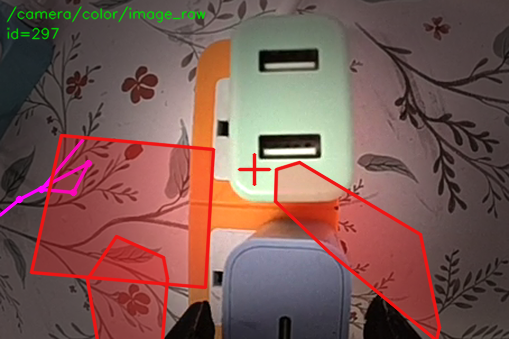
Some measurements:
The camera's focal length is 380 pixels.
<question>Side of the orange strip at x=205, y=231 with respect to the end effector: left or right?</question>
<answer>The orange strip at x=205, y=231 is positioned to the gripper's left.</answer>
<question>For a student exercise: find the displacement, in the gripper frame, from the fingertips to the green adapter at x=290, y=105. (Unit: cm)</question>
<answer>Expressed in the hand's own frame, the displacement to the green adapter at x=290, y=105 is 0.0 centimeters to the right, 5.7 centimeters up and 0.8 centimeters forward.</answer>
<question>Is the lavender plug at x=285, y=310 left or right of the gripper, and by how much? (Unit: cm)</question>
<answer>Relative to the jaws, the side-to-side position of the lavender plug at x=285, y=310 is 0.1 centimeters to the left.</answer>
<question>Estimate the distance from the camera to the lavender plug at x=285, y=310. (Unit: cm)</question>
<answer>Measured from the camera, the lavender plug at x=285, y=310 is 7.3 centimeters away.</answer>
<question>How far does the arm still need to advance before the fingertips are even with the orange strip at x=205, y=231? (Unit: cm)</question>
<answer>Measured along the approach axis, the fingertips are short of the orange strip at x=205, y=231 by 3.0 centimeters.</answer>
